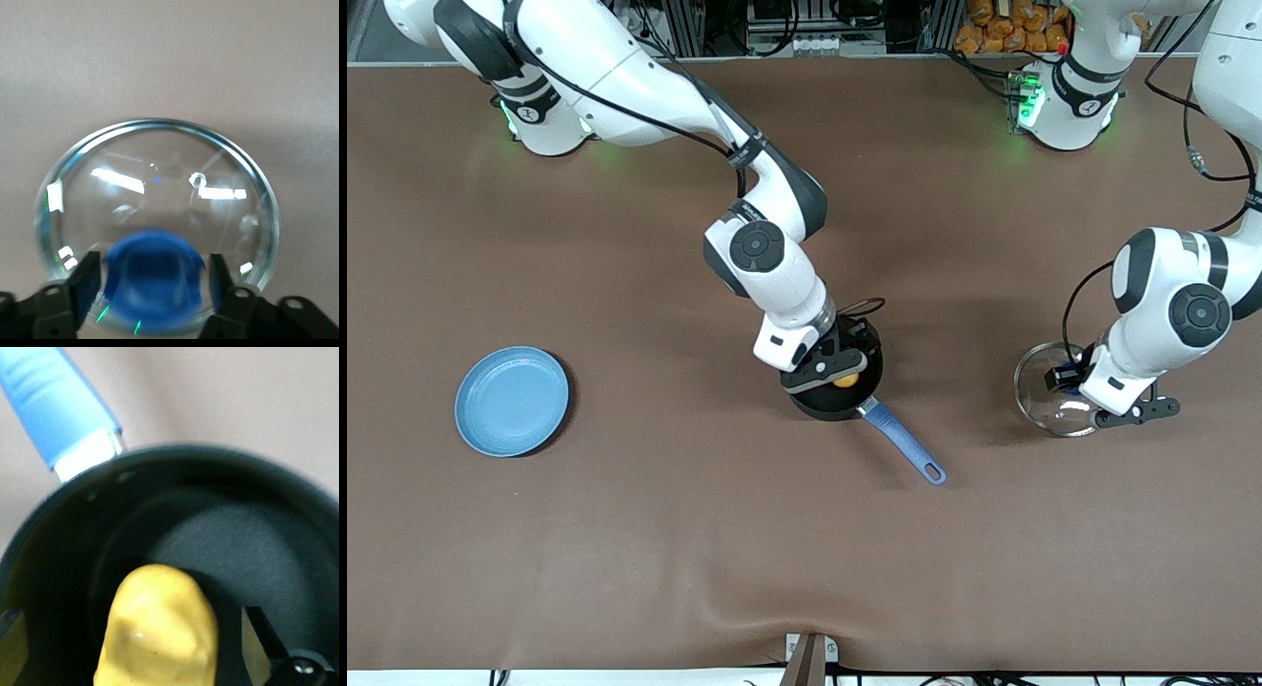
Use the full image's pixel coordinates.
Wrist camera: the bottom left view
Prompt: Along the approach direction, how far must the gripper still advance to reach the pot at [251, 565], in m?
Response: 0.043 metres.

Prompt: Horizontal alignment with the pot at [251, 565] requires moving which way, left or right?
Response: I'm going with right.

